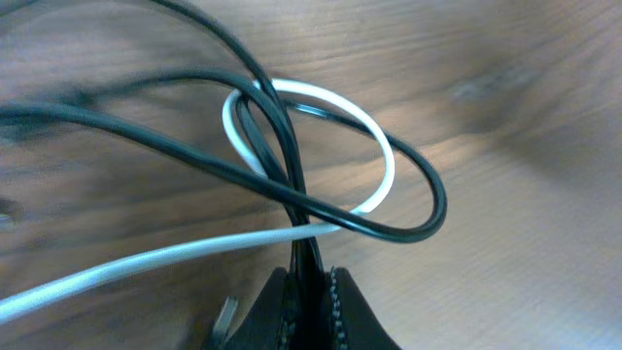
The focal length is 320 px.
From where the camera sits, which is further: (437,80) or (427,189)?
(437,80)

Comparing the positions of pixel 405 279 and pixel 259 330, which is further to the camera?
pixel 405 279

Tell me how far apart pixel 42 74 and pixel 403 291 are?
0.626 ft

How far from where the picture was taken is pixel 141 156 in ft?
0.447

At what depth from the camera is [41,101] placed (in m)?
0.130

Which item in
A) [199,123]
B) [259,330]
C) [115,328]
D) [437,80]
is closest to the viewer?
[259,330]

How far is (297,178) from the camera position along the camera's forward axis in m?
0.121

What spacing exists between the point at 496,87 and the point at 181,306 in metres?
0.230

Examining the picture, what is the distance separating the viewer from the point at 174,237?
13.2 centimetres

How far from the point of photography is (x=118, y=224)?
0.417 ft

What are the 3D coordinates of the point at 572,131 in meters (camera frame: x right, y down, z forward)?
(0.191, -0.032, 0.230)

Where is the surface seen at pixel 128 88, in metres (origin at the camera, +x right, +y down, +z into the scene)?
(-0.083, -0.039, 0.142)

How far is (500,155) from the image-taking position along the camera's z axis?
0.201m

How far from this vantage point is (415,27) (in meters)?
0.207

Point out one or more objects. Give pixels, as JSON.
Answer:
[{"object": "looped white cable", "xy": [390, 167]}, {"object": "black cable", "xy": [390, 228]}]

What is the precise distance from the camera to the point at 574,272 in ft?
0.642

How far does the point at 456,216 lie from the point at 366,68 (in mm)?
100

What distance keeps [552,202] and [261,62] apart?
0.203m
